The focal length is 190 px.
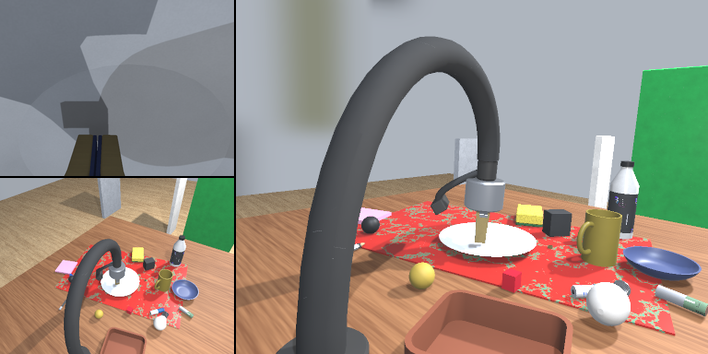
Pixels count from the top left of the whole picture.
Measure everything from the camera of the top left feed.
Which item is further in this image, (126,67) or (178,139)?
(178,139)

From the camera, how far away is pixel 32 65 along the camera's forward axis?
0.073 meters

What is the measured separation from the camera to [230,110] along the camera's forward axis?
95mm

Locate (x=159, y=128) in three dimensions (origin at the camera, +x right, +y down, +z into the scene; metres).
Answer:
(0.022, 0.021, 0.101)

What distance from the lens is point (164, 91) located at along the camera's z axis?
0.289ft

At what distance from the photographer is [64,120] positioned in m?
0.096

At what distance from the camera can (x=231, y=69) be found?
78mm

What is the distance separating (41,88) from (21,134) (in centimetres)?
3.4

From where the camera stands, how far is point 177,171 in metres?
0.122

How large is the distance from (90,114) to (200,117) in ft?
0.179

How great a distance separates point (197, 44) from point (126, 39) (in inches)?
1.00

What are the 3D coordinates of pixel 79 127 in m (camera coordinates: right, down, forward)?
(-0.019, 0.020, 0.099)

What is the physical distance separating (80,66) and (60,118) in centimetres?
3.2

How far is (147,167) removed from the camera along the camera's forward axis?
4.71 inches

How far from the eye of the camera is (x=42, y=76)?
78mm
